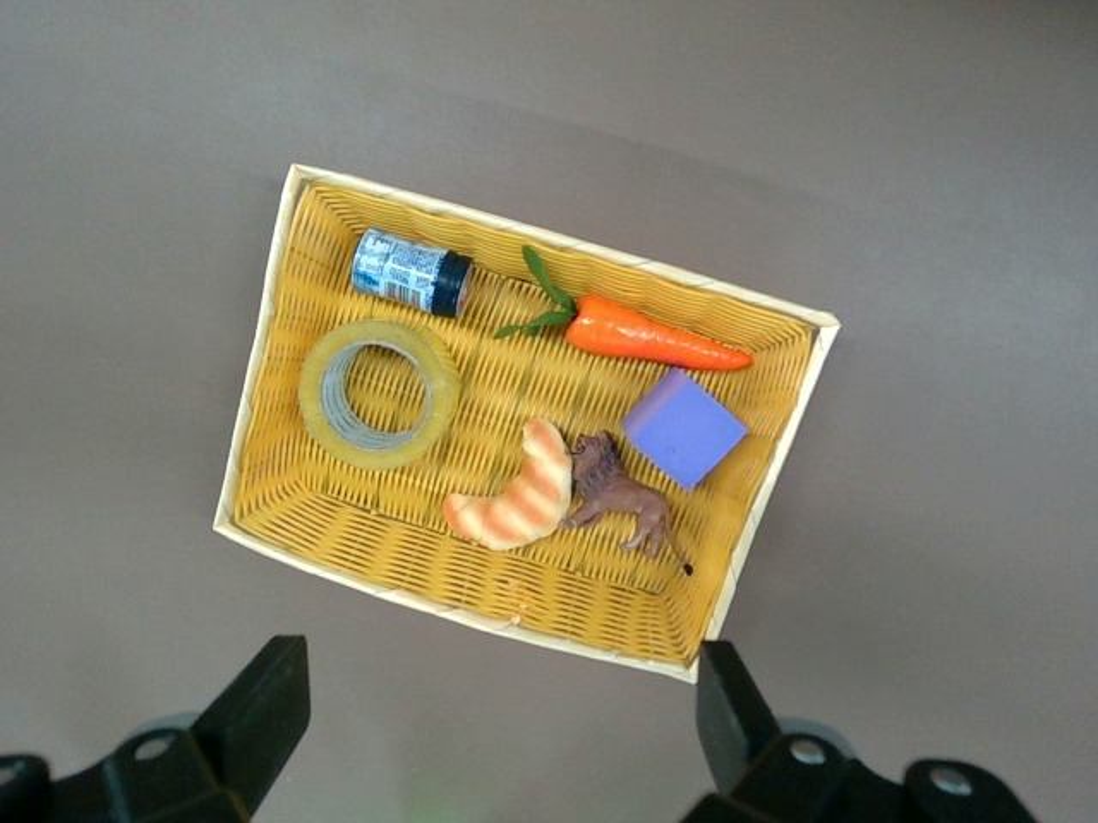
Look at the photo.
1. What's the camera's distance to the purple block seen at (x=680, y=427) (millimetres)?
470 millimetres
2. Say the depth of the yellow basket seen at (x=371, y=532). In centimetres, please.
53.9 centimetres
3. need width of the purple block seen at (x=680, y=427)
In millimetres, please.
72 millimetres
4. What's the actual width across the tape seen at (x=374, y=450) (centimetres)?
11.5 centimetres
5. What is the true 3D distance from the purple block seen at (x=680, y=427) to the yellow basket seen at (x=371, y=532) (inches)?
10.3 inches
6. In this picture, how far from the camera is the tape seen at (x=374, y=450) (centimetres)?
49.5 centimetres
